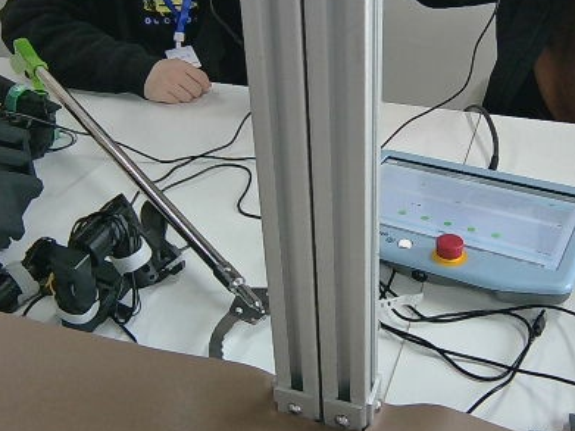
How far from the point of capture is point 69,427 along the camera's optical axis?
47.5cm

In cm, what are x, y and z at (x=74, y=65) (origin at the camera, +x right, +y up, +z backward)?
(-36.9, 26.2, -121.4)

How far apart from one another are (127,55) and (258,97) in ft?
2.998

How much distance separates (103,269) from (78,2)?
0.810m

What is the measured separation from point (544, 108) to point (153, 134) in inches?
30.26

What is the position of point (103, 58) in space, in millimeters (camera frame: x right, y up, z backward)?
(-315, 272, -1197)

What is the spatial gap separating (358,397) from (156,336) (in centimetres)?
31.2

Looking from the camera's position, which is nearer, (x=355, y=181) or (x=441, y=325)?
(x=355, y=181)

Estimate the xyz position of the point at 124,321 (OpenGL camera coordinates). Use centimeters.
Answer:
(-16.3, -10.6, -70.9)

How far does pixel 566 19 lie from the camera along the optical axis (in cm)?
121.7

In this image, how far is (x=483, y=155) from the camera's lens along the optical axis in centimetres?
96.3

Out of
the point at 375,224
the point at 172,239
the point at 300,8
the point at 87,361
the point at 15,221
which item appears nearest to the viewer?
the point at 300,8

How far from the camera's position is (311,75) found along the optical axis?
0.326 meters

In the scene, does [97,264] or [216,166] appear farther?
[216,166]

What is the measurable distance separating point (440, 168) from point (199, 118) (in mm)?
432

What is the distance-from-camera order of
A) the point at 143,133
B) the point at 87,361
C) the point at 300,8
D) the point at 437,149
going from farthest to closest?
the point at 143,133 > the point at 437,149 > the point at 87,361 > the point at 300,8

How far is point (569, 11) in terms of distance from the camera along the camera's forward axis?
1.206 m

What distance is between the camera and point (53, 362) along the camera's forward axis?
0.525 metres

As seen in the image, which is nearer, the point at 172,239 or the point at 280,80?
the point at 280,80

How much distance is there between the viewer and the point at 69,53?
1.217 m

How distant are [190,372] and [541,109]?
1.060m

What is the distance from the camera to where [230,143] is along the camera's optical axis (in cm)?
104.5

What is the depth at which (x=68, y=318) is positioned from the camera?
0.669 m
